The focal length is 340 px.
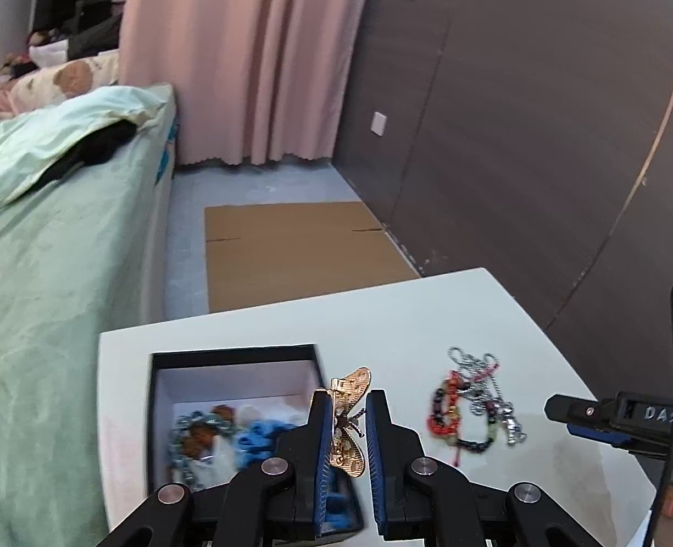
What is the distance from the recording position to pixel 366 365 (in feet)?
0.885

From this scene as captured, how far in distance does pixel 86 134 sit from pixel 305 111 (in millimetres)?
1151

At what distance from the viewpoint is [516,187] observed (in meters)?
0.721

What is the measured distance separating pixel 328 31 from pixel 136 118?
3.432ft

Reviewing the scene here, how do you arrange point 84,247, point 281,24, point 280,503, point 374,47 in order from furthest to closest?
point 374,47
point 281,24
point 84,247
point 280,503

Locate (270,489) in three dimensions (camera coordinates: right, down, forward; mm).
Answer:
(-15, 46, 61)

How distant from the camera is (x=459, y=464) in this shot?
0.209 m

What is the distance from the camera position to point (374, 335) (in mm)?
296

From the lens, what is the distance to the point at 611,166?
0.476 m

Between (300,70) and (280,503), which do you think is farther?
(300,70)

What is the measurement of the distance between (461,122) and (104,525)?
1.073 meters

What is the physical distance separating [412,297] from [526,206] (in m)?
0.545

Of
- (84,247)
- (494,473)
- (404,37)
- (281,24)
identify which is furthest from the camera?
(281,24)

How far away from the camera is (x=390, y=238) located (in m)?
1.282

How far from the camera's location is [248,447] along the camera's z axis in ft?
0.555

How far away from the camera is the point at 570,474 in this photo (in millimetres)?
201

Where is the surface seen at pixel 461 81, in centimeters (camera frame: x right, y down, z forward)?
(35.6, -57.4, 83.1)

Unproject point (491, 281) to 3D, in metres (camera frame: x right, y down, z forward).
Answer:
(0.192, 0.007, 0.390)

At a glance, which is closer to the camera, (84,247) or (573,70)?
(84,247)

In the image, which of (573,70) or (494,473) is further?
(573,70)

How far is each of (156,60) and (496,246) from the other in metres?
1.488

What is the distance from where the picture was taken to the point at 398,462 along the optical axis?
73mm

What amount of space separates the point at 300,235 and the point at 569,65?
3.283 ft
